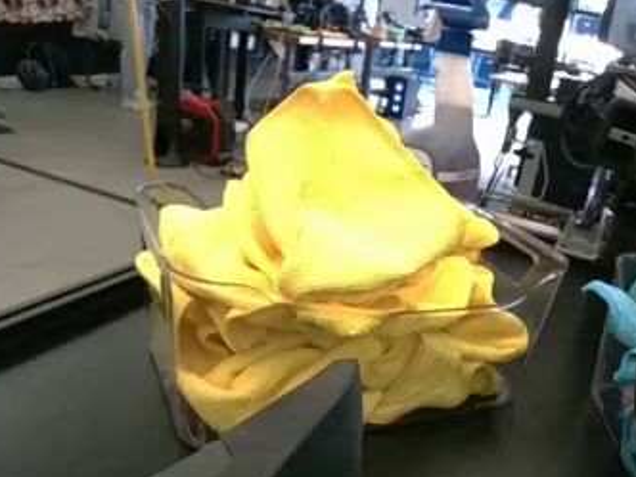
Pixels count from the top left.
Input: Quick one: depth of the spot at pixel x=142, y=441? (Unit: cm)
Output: 34.5 cm.
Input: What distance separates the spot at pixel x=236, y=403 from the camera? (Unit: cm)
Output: 32.6 cm.
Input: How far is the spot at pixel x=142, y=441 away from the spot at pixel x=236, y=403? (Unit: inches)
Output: 2.3 in.
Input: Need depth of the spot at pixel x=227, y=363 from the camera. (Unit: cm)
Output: 33.2 cm.
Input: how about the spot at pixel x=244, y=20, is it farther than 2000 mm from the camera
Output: Yes.
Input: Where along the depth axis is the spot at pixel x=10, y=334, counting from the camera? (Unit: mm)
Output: 432 mm.
